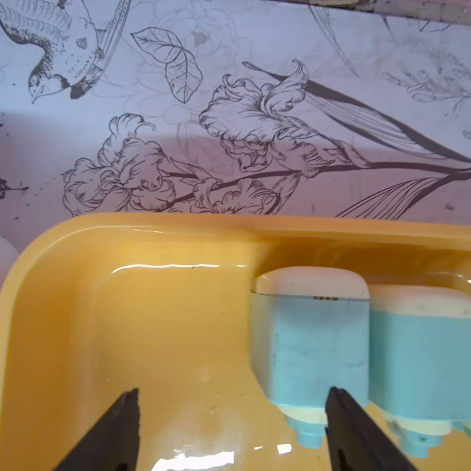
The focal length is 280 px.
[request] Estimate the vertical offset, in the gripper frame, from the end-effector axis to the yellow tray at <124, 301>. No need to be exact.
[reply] Move 4 cm down.
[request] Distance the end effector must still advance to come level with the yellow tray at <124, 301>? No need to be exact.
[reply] Approx. 11 cm.
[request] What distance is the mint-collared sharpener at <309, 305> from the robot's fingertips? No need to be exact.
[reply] approx 6 cm
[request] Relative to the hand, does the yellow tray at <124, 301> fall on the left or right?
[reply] The answer is left.
